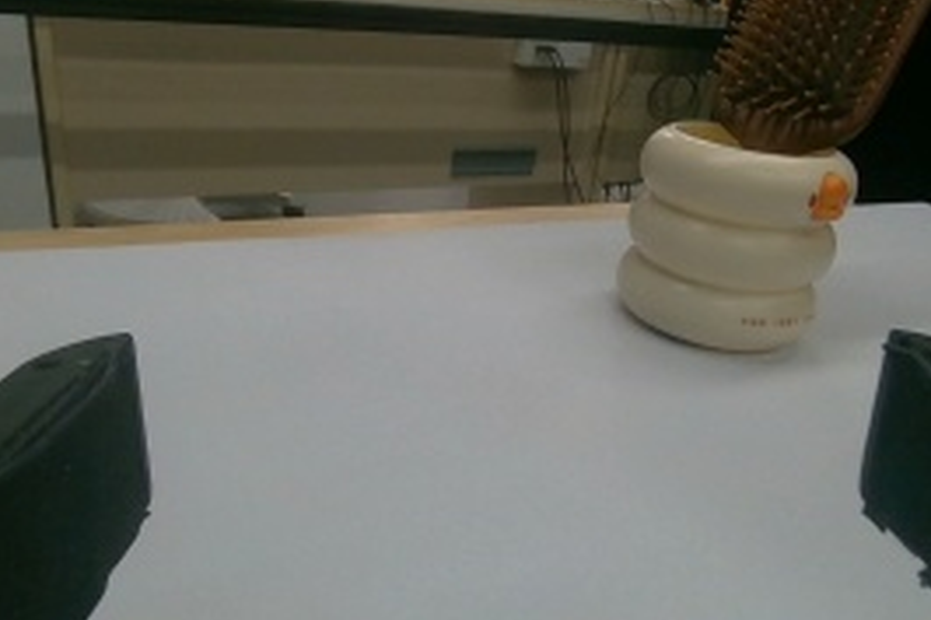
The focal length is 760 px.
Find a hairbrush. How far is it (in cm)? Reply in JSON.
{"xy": [831, 29], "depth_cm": 36.6}
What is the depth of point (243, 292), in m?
0.40
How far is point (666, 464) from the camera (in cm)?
29.1
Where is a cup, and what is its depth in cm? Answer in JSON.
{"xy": [736, 239], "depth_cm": 35.9}
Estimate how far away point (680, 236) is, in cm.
37.1
